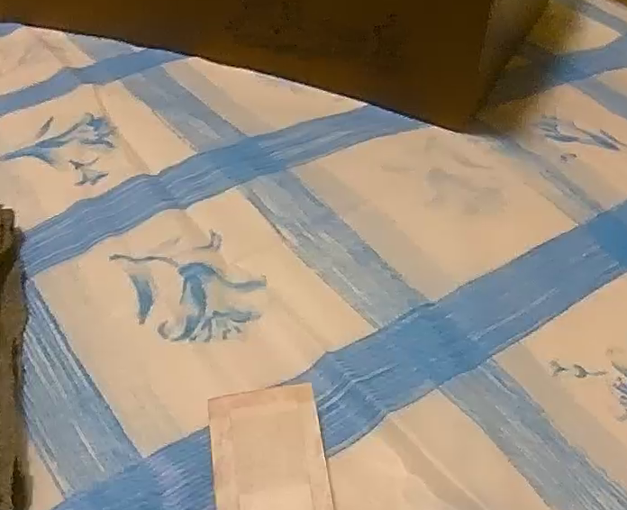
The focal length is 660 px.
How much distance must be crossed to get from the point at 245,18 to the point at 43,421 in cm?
22.6

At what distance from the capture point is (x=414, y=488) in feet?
0.572

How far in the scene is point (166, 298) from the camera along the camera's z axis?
221 millimetres

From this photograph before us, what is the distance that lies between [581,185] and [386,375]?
0.486ft

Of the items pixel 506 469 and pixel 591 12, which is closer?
pixel 506 469

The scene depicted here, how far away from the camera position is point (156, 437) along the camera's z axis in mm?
182

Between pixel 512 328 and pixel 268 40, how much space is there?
192mm

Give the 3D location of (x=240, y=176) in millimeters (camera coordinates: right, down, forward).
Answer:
(-29, -33, 274)

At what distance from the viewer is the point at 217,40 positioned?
0.342m

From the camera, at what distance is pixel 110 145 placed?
0.942 ft

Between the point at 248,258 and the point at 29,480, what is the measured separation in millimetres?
108

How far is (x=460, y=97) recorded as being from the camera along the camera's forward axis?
0.301 metres

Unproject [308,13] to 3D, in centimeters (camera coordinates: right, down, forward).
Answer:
(-0.1, -11.6, 30.8)

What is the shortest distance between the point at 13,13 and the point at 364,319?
32.7 cm

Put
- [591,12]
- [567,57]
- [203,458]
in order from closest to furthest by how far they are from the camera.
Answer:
[203,458] < [567,57] < [591,12]

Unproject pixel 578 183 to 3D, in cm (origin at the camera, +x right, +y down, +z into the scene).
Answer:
(12.0, -3.6, 29.0)

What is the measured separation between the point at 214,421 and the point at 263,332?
0.044 m

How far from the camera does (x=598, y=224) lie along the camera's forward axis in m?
0.269

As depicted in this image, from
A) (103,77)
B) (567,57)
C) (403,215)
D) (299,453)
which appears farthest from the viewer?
(567,57)

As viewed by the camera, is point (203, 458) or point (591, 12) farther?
point (591, 12)

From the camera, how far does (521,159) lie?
0.299 metres

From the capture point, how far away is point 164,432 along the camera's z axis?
0.183 meters

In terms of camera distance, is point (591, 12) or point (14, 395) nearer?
point (14, 395)
